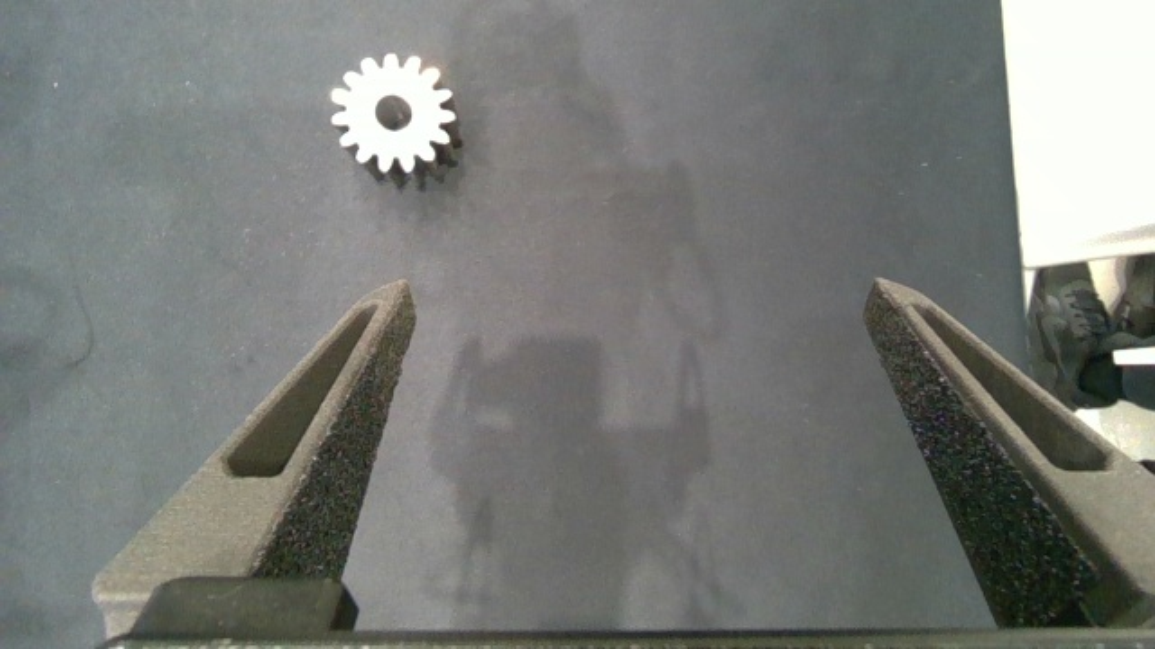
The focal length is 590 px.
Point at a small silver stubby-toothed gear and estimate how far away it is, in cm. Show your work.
Pixel: (390, 80)
Endpoints: (332, 117), (449, 110)
Size in the image = sqrt((449 - 332)**2 + (117 - 110)**2) = 117 px
Actual size ~ 4.8 cm
Depth = focal length * actual size / size in the image = 590 * 4.8 / 117 = 24.2 cm
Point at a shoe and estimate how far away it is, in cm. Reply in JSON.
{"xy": [1069, 327], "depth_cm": 98.4}
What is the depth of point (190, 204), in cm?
26.2
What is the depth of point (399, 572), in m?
0.268
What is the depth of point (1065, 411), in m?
0.087
